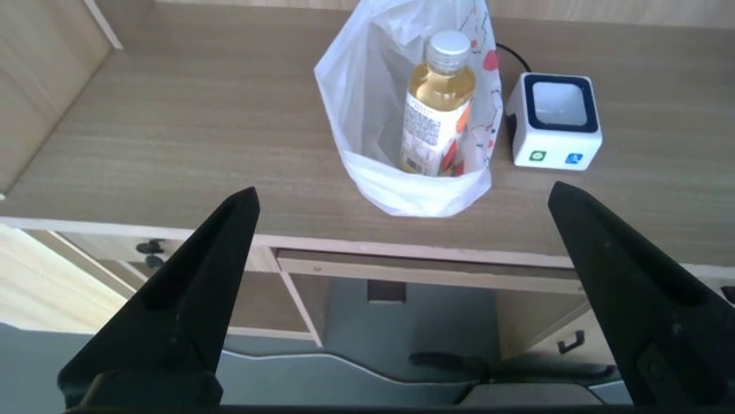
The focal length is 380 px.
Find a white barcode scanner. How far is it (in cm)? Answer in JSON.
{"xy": [555, 130], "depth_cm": 44.5}
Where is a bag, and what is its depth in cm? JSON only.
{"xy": [373, 55], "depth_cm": 53.4}
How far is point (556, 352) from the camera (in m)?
0.829
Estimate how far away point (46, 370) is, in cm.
103.3
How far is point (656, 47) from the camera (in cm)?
62.1
